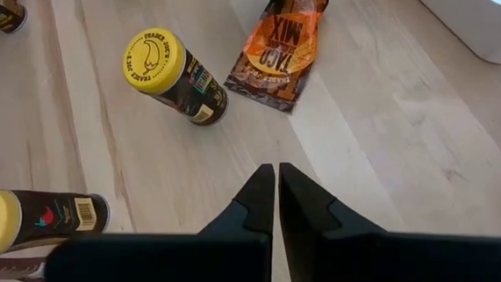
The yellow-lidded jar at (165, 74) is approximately 4.3cm in width.
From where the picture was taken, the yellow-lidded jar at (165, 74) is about 19.5cm away.
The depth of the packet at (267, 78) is 29.1cm.
